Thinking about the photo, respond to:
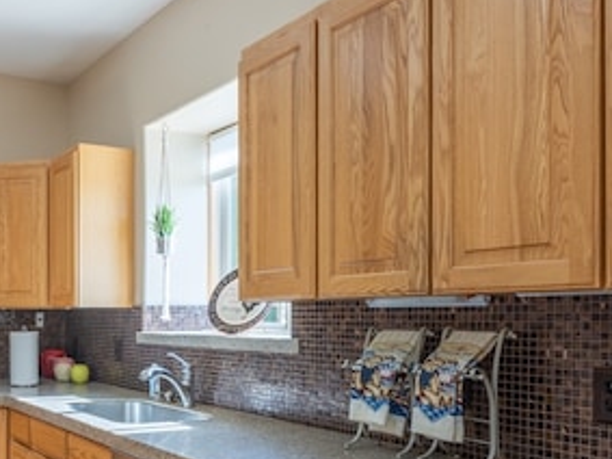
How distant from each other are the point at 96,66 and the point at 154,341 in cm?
180

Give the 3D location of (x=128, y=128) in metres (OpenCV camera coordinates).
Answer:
(-0.95, -0.54, 3.74)

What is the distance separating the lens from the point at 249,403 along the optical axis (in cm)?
268

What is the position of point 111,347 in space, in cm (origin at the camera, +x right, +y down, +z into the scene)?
(-107, 65, 373)

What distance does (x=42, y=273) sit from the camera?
3704 mm

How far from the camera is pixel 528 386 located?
1.80 m

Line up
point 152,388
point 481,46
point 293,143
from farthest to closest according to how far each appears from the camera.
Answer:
1. point 152,388
2. point 293,143
3. point 481,46

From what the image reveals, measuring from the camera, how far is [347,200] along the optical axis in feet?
6.13

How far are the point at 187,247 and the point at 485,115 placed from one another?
7.09 ft

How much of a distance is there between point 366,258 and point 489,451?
1.80 ft

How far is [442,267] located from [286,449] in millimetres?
728

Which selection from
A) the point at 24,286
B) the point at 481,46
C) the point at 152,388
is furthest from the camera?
the point at 24,286

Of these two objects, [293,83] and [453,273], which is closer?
[453,273]

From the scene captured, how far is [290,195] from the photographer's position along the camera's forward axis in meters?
2.06

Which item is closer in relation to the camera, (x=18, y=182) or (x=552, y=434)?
(x=552, y=434)

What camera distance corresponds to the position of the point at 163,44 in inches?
136

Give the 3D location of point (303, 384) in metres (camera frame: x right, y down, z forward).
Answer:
(-0.01, 0.54, 2.43)

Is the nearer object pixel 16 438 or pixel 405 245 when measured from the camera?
pixel 405 245

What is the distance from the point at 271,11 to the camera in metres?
2.79

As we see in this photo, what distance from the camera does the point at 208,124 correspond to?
3470mm

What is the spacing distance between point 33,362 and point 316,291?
2.37 m

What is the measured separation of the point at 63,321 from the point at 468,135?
327 cm

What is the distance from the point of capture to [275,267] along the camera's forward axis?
2.08 m
